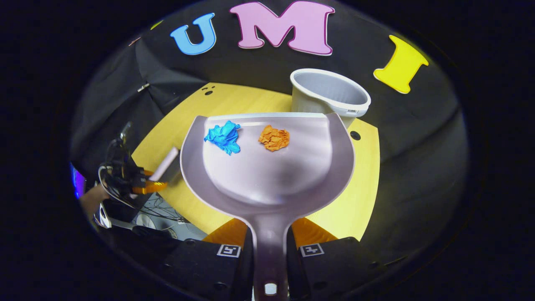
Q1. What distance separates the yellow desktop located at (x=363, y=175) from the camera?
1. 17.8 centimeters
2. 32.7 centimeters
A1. 2

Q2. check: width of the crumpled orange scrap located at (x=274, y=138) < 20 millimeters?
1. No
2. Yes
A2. 1

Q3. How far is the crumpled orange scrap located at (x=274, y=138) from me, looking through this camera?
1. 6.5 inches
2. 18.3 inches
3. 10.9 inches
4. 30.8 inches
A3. 1

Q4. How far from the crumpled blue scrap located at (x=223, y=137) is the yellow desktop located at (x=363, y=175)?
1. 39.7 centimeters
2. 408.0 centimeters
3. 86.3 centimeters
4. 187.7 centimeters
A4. 1

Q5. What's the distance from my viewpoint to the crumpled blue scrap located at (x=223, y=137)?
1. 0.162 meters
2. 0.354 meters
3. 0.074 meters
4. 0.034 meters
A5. 1

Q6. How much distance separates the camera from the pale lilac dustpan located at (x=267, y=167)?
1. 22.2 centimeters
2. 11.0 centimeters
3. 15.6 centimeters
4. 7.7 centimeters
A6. 3

